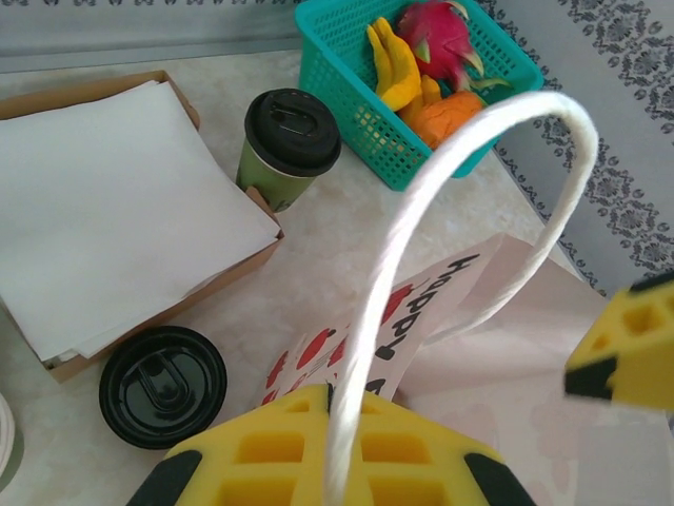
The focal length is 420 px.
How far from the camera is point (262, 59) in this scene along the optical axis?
1.788 ft

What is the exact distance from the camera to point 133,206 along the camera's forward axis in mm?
347

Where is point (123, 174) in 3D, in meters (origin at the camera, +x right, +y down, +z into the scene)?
(-0.177, -0.070, 0.354)

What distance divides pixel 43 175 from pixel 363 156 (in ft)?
1.134

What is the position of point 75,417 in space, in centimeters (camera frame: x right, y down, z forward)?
(-19.1, 12.1, 30.6)

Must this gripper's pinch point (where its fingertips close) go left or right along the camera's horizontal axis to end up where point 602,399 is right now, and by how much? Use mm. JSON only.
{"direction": "right", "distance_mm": 92}

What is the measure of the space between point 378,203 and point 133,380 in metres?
0.338

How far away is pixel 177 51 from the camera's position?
49.3cm

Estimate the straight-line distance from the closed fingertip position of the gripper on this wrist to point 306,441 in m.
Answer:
0.026

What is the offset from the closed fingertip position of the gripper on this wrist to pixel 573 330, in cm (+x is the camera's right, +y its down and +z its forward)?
(13.4, 0.7, 13.3)

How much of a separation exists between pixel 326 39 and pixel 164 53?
0.199m

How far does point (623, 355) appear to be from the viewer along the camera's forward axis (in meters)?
0.127

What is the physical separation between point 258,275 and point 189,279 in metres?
0.091

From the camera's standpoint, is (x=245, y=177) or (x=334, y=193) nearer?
(x=245, y=177)

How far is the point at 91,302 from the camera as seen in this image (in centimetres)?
30.0

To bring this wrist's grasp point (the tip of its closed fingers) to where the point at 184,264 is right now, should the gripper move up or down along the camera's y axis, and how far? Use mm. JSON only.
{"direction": "up", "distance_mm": 28}

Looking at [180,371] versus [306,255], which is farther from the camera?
[306,255]

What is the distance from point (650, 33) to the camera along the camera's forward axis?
0.541 metres

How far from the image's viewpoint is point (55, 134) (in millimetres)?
339

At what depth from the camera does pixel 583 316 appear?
0.225 m

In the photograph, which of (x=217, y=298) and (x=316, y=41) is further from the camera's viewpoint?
(x=316, y=41)

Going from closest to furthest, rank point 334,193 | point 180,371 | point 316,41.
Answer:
point 180,371
point 316,41
point 334,193

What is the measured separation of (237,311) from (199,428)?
0.112 metres

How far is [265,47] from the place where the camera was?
0.560 m

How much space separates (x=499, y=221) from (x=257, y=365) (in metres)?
0.419

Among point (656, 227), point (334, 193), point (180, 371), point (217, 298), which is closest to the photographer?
point (180, 371)

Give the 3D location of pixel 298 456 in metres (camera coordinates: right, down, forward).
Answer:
(-0.005, 0.035, 0.072)
